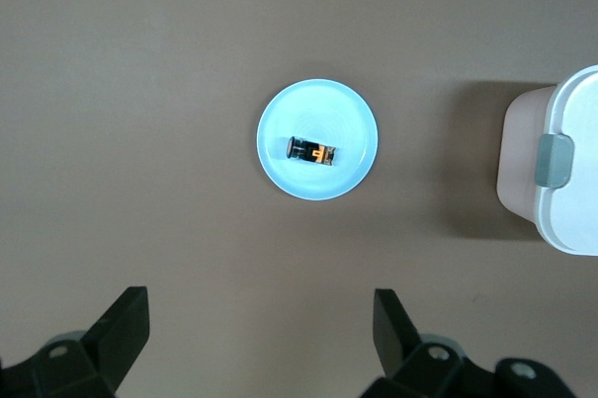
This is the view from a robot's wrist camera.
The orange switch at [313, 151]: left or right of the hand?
right
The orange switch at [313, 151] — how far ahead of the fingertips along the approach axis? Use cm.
41
